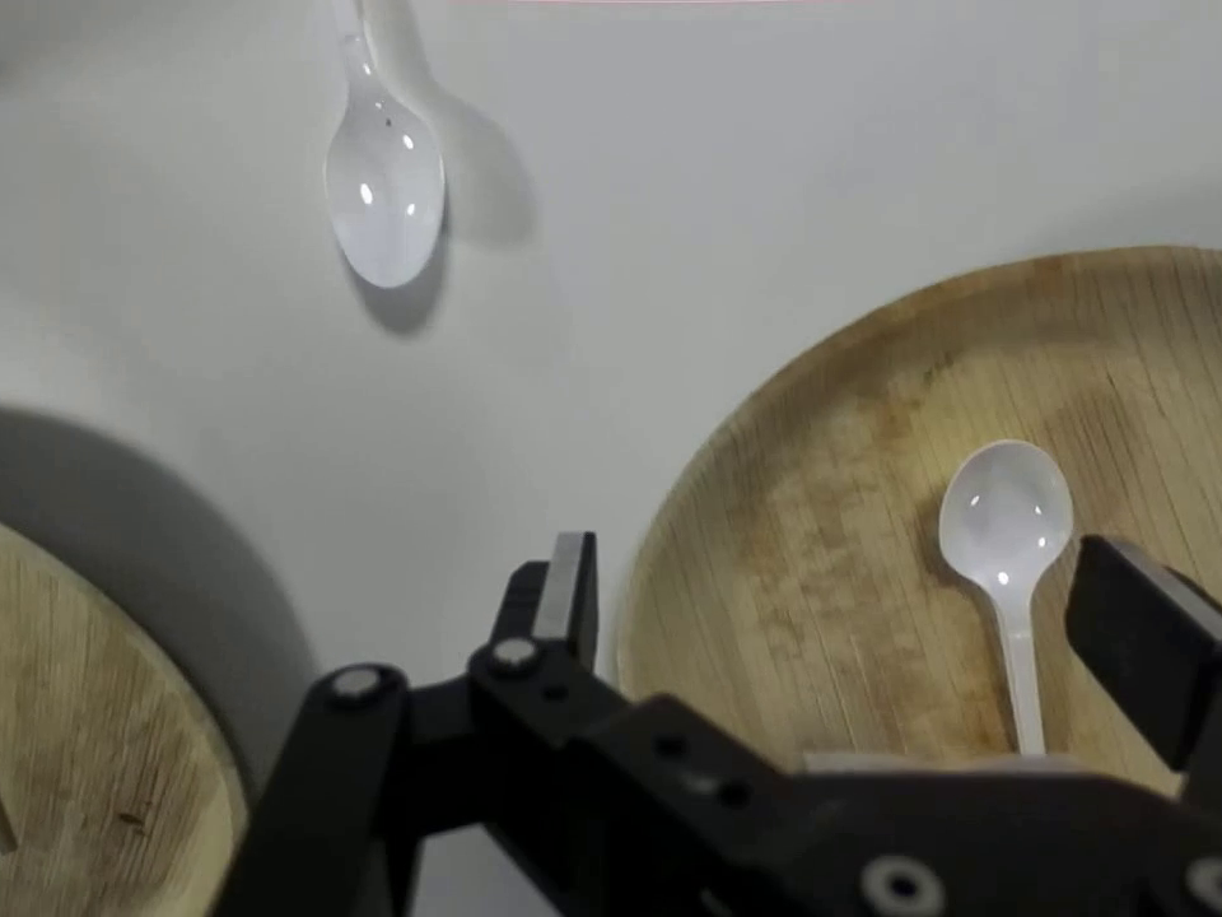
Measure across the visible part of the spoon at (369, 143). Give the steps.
Physical size ≈ 3.2 cm
Edge pixels: (331, 143), (437, 143)
Size in pixels = 437 - 331 = 106 px
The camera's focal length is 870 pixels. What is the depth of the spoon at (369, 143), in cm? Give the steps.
Depth = focal length * physical size / size in pixels = 870 * 3.2 / 106 = 26.3 cm
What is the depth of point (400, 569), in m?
0.30
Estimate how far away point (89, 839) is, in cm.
35.3
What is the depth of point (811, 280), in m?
0.26
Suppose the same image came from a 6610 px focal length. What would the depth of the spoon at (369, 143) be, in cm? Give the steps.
Depth = focal length * physical size / size in pixels = 6610 * 3.2 / 106 = 199.5 cm
